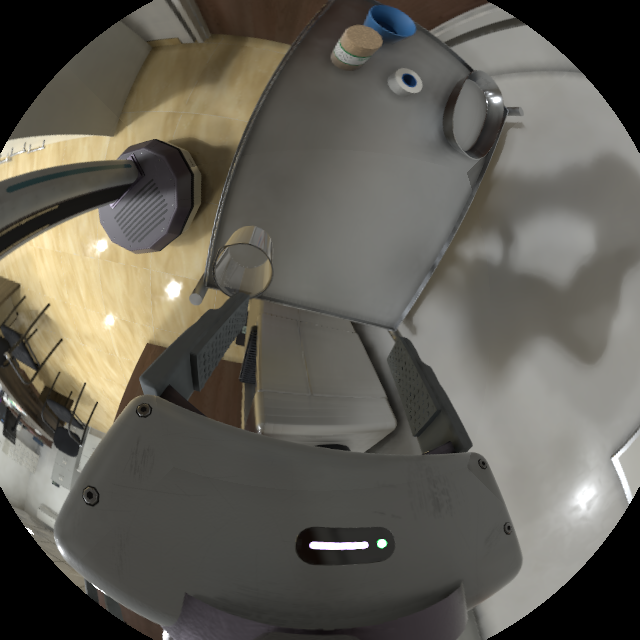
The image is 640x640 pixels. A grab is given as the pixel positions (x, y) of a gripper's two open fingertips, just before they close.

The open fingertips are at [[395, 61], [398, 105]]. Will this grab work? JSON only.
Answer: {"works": true}

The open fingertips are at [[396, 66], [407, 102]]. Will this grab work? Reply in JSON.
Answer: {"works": true}

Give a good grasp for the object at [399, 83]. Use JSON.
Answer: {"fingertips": [[387, 67], [415, 99]]}

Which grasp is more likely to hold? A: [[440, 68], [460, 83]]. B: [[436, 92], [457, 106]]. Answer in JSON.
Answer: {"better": "B", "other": "off_balance"}

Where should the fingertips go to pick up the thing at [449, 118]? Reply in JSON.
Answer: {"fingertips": [[433, 99], [456, 110]]}

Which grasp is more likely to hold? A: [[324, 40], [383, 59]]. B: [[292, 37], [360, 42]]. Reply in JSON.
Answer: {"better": "A", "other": "finger_hits_object"}

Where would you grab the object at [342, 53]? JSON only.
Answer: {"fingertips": [[332, 36], [378, 59]]}

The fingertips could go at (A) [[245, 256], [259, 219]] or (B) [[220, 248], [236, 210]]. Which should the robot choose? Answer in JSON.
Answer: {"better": "A", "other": "slips"}

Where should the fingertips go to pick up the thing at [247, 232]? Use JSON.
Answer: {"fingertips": [[249, 256], [258, 220]]}

